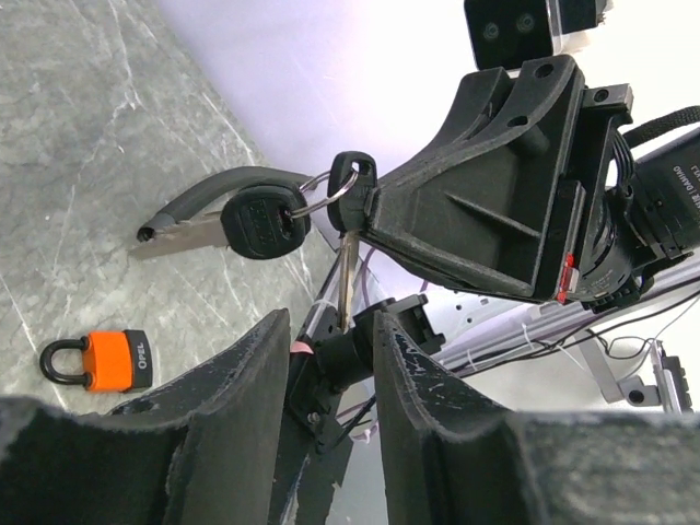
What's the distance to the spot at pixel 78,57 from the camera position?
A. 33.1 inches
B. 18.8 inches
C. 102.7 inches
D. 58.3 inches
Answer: B
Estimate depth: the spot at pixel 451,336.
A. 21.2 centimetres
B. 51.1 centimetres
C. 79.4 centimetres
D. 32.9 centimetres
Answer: B
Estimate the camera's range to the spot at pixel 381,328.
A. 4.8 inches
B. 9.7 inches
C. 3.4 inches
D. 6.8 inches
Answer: A
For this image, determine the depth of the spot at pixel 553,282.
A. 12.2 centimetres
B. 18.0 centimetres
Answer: B
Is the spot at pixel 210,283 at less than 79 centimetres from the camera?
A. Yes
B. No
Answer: A
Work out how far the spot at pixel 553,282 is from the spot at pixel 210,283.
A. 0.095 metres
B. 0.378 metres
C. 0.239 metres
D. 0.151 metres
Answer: B
